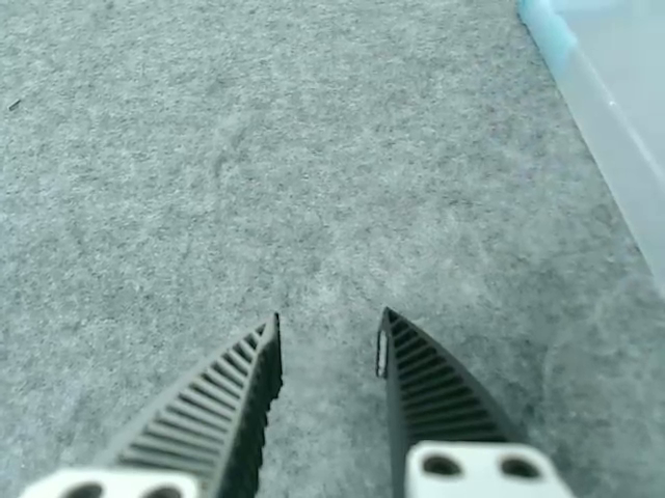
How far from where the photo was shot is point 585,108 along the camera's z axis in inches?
9.27

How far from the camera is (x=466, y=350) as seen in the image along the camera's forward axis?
0.597 ft

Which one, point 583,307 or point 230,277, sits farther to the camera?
point 230,277

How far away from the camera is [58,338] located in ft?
0.675

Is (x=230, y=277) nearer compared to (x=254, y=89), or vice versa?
(x=230, y=277)

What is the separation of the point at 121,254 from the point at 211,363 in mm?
139

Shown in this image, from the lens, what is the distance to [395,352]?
4.45 inches

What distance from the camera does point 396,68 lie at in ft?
0.876

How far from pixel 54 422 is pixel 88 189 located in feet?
0.392

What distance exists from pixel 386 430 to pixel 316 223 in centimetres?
9.6

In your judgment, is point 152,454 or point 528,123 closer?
point 152,454

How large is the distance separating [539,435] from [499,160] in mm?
124

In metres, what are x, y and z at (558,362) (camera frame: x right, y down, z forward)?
(0.085, 0.042, 0.176)

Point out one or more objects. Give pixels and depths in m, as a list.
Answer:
- pouch [613, 115]: 0.231 m

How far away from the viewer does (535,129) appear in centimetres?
23.3

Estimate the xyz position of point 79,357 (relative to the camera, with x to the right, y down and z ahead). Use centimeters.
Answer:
(-10.7, 4.6, 20.0)

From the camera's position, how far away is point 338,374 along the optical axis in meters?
0.184

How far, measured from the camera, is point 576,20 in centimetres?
27.0
